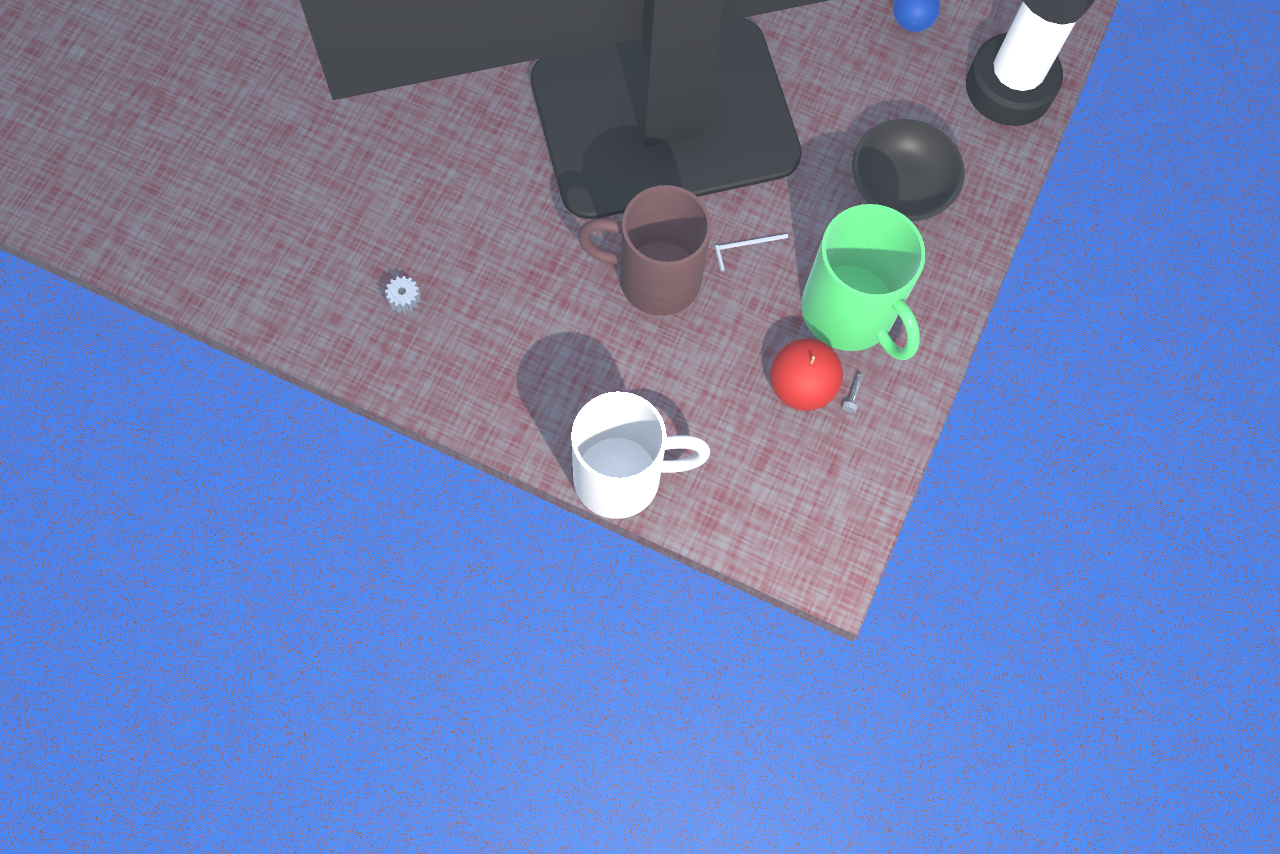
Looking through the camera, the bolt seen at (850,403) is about 3.7 feet away.
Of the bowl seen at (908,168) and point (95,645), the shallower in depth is the bowl seen at (908,168).
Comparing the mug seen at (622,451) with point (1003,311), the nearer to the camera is the mug seen at (622,451).
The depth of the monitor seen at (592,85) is 4.0 feet.
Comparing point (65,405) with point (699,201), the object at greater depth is point (65,405).
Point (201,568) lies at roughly 6.0 feet from the camera.
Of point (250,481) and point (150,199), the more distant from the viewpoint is point (250,481).
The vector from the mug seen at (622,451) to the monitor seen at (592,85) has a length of 1.1 feet.
